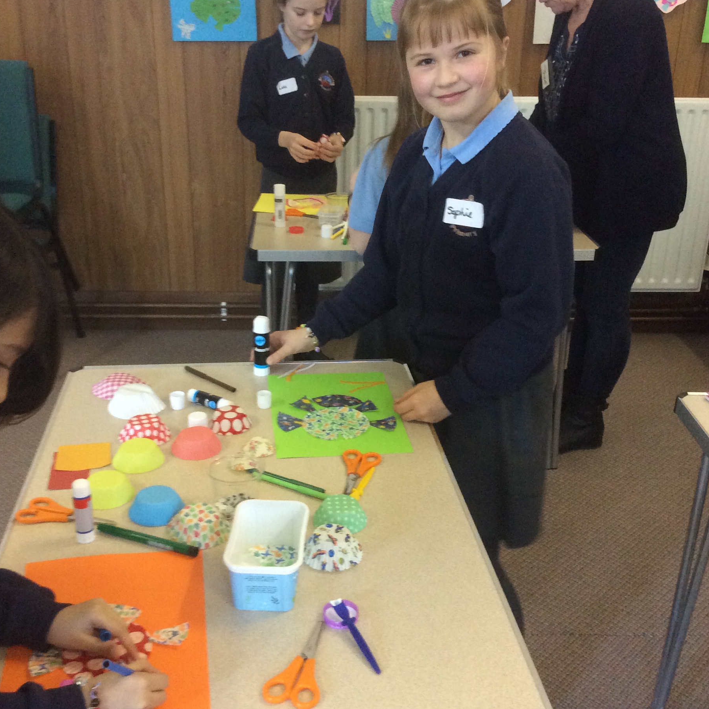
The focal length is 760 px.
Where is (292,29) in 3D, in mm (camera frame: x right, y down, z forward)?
(-226, -1182, 2750)

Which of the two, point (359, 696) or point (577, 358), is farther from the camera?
point (577, 358)

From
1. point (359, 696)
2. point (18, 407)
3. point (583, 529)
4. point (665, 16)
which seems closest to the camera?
point (359, 696)

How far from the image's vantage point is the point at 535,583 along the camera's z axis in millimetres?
1932

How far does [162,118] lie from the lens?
10.5ft

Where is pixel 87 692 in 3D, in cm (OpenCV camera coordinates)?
(-24, 31, 69)

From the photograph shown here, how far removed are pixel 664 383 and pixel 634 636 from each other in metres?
1.52

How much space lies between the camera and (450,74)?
1129 millimetres

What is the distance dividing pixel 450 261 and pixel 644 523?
133 centimetres

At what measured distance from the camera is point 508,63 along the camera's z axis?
295cm

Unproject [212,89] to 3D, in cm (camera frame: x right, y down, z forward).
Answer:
(-60, -111, 317)

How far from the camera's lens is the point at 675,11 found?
121 inches

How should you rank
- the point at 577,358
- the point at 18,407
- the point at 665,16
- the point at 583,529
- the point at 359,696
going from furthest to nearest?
the point at 665,16
the point at 577,358
the point at 583,529
the point at 18,407
the point at 359,696

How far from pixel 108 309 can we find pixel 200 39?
1.26m

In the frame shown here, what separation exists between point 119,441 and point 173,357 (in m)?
2.12

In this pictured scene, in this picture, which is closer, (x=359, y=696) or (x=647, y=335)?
(x=359, y=696)

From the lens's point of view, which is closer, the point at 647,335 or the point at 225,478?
the point at 225,478

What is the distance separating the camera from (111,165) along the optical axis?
3265 mm

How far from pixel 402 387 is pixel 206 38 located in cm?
232

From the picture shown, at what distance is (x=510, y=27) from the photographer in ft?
10.2

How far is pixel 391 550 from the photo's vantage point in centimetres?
91

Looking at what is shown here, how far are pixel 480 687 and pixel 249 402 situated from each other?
2.10 ft

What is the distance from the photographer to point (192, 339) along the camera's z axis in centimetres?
341
